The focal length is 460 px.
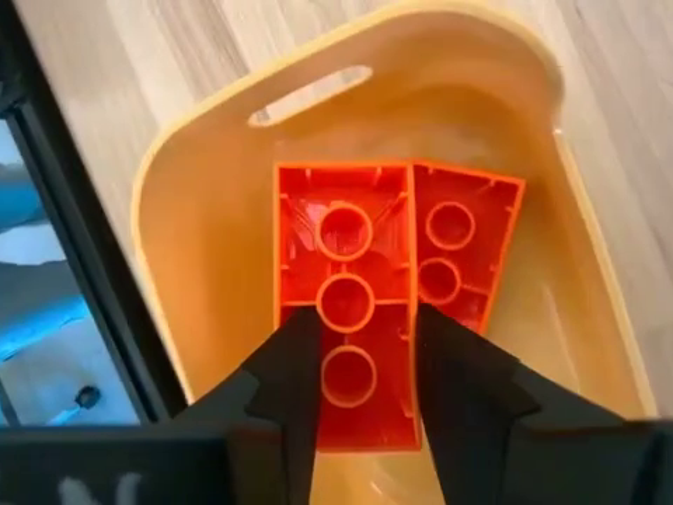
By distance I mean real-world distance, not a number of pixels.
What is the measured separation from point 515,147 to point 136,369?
17.6 cm

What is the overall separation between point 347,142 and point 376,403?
0.263ft

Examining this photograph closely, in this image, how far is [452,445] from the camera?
3.19 inches

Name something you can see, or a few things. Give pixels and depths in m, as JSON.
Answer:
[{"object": "yellow tray", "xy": [212, 167], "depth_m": 0.121}]

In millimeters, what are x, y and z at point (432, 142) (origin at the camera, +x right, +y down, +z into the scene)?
(29, -33, 137)

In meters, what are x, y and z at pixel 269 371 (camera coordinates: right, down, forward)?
(-0.011, 0.019, 0.071)

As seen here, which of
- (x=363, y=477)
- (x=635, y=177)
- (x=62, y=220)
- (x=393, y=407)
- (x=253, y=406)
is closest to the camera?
(x=253, y=406)

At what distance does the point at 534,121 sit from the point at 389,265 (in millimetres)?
61

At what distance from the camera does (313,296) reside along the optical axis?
0.325ft

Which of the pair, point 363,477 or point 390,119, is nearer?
point 390,119

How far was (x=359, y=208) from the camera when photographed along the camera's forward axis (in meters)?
0.105

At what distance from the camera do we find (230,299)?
0.131 metres

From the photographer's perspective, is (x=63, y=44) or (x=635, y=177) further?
(x=63, y=44)

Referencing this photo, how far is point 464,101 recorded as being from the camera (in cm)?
12.5

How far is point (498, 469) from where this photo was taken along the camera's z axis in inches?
2.51

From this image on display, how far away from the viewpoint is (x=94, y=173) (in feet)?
0.644

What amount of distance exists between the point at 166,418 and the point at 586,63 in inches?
8.03

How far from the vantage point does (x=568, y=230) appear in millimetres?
131
